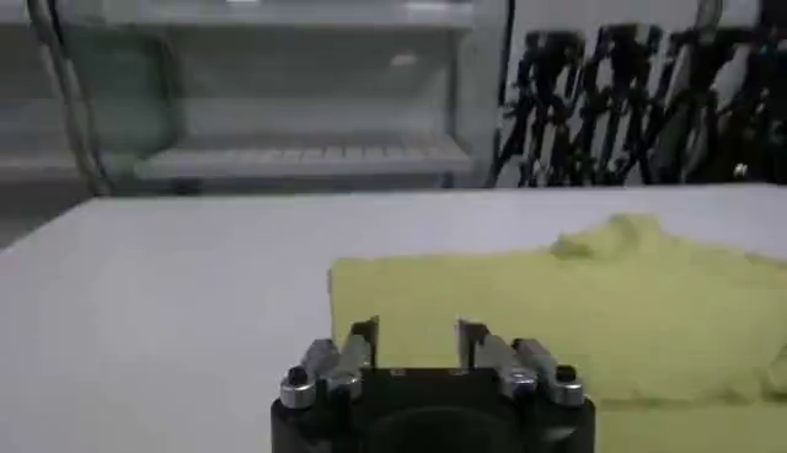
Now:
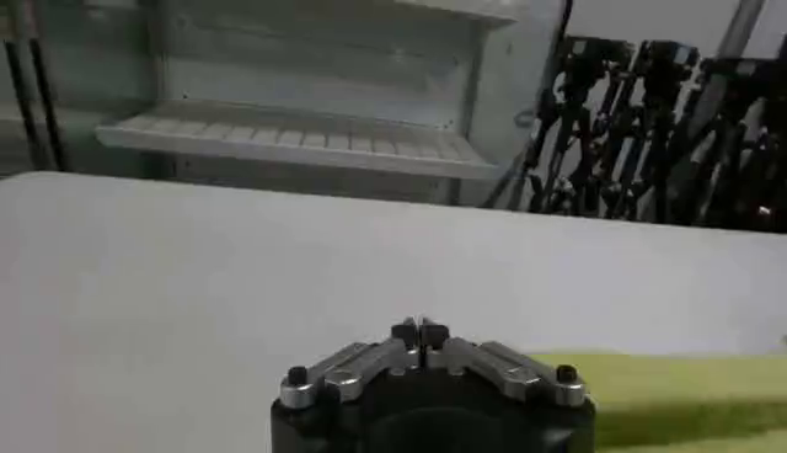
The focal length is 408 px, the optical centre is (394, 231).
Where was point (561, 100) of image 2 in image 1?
[534, 89]
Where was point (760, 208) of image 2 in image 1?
[737, 166]
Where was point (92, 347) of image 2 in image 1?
[152, 297]
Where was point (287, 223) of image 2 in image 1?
[280, 216]
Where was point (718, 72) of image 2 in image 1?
[685, 44]
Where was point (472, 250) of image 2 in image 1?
[422, 221]
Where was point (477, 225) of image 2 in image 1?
[432, 204]
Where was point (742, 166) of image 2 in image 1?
[721, 129]
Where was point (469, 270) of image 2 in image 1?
[415, 234]
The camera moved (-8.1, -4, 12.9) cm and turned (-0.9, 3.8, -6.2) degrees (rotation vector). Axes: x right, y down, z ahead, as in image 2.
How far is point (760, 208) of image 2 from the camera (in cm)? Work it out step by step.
Match in image 1: (737, 166)
Lens distortion: small
Corrected for the turn = (737, 166) rotated by (0.9, -3.8, 6.2) degrees = (699, 197)
Shift in x = 699 - 760 = -61 px
Pixels from centre = 699 - 394 = 305 px
Depth = (focal length * move right - pixels from centre * move ahead) / shift = (408 * (-8.1) - 305 * 12.9) / (-61) = (-3304.8 - 3934.5) / (-61) = -7239.3 / (-61) = 118.7 cm
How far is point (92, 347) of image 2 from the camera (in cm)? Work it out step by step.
Match in image 1: (152, 297)
Lens distortion: small
Corrected for the turn = (152, 297) rotated by (0.9, -3.8, 6.2) degrees = (109, 264)
Shift in y = 264 - 347 = -83 px
Pixels from centre = 264 - 231 = 33 px
Depth = (focal length * move down - pixels from centre * move ahead) / shift = (408 * (-4) - 33 * 12.9) / (-83) = (-1632 - 425.7) / (-83) = -2057.7 / (-83) = 24.8 cm
